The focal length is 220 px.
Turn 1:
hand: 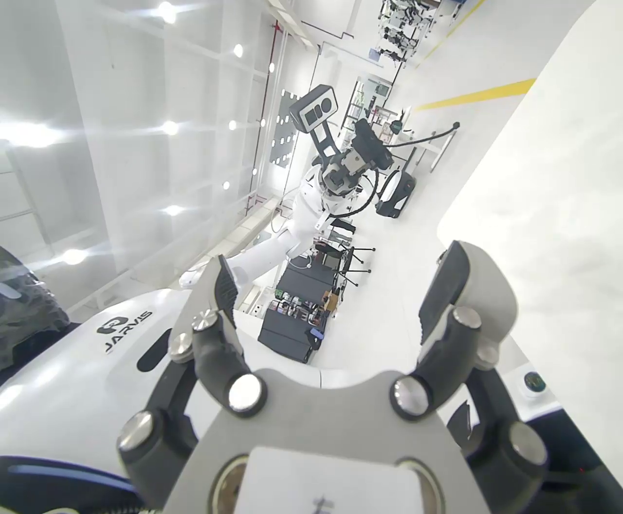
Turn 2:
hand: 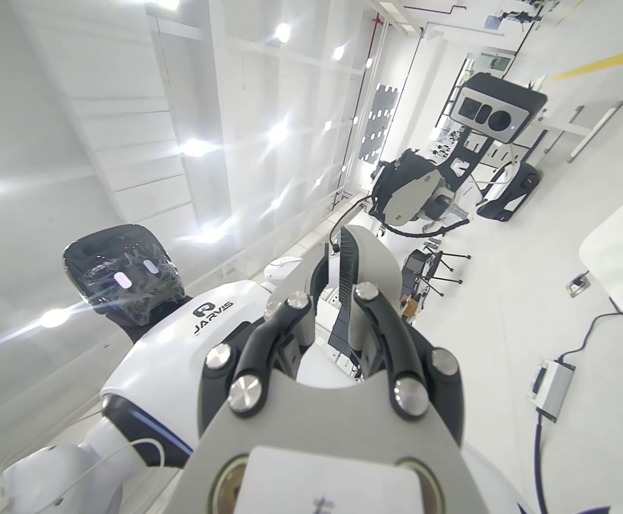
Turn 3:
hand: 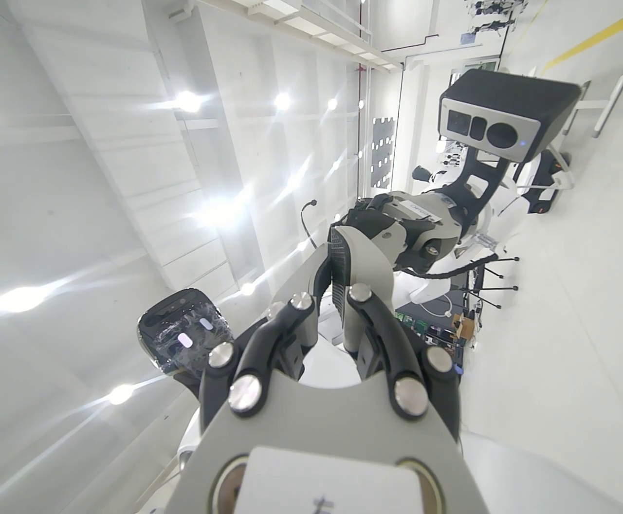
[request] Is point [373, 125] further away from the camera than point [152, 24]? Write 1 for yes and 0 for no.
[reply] 1
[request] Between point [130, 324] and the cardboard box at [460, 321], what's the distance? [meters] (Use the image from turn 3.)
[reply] 6.26 m or so.
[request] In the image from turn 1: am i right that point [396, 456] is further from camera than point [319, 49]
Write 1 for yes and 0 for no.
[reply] 0
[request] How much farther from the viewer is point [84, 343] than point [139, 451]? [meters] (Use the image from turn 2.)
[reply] Around 3.75 m deeper.
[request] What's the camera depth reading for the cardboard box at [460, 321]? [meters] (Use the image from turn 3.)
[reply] The camera is 4.40 m from the cardboard box at [460, 321].
